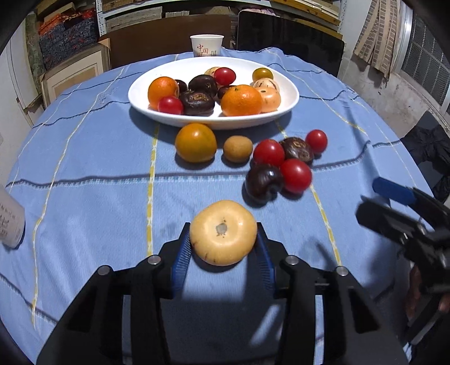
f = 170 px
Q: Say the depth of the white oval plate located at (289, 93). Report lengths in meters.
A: Roughly 0.223 m.
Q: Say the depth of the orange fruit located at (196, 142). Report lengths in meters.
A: Roughly 0.143 m.
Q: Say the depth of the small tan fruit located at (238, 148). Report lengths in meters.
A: Roughly 0.154 m.
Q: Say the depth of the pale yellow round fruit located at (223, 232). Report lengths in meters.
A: Roughly 0.097 m.
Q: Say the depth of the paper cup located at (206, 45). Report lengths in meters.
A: Roughly 0.268 m.
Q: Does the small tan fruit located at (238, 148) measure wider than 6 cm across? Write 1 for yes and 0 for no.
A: 0
